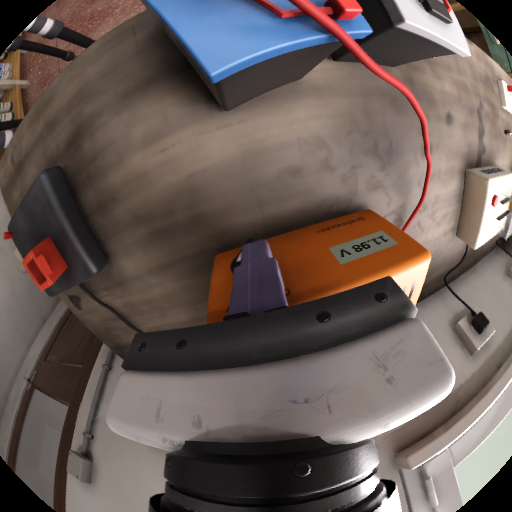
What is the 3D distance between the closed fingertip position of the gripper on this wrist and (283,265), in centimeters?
2.8

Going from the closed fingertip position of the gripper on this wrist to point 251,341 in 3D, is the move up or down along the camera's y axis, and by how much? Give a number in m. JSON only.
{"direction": "down", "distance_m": 0.029}

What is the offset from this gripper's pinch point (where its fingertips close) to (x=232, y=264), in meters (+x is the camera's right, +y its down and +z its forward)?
(-0.021, 0.010, 0.016)

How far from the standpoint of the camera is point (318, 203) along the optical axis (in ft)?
0.663

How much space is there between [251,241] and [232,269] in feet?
0.095

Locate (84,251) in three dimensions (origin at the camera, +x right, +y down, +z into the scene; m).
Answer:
(-0.198, -0.005, 0.165)

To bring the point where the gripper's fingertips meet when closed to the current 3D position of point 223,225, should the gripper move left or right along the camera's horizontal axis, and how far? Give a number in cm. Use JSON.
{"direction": "left", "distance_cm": 3.6}

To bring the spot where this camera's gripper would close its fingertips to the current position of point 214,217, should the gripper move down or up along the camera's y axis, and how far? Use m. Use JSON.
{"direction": "up", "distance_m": 0.038}

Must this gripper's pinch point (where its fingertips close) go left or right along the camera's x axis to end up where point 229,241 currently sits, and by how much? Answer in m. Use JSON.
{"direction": "left", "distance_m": 0.031}

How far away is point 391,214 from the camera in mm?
215

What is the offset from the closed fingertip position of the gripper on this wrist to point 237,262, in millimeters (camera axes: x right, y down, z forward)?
(-15, 7, -5)

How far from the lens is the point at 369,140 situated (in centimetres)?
16.4

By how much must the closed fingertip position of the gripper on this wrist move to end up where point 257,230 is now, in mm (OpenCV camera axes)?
(1, -25, 61)

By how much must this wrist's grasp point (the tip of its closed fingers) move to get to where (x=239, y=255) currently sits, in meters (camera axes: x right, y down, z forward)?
(-0.014, 0.002, 0.000)

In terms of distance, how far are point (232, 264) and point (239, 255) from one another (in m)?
0.019

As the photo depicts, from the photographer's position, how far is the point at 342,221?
7.73 inches

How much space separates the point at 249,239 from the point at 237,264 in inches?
1.25

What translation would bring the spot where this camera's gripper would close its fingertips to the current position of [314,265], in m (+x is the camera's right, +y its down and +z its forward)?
(0.046, 0.010, 0.001)

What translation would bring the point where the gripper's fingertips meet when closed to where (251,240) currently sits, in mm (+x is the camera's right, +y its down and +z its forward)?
(-5, -11, 16)

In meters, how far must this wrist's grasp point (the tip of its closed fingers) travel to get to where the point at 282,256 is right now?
0.034
